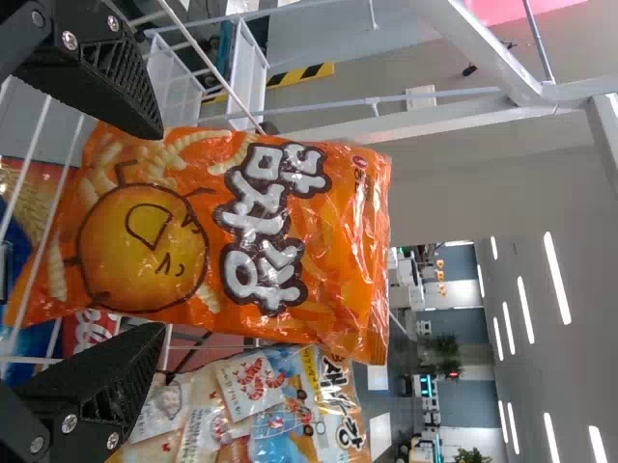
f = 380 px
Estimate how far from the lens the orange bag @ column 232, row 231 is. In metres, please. 0.23 metres
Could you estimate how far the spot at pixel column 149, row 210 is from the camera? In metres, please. 0.23 metres
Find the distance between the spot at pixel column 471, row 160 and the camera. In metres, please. 1.41 metres
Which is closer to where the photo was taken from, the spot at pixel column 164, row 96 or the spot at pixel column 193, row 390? The spot at pixel column 193, row 390
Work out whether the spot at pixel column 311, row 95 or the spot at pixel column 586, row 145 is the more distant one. The spot at pixel column 311, row 95
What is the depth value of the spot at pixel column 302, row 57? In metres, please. 1.93 metres
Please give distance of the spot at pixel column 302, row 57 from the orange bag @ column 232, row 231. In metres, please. 1.91 metres
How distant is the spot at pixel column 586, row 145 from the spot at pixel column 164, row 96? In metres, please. 1.69 metres
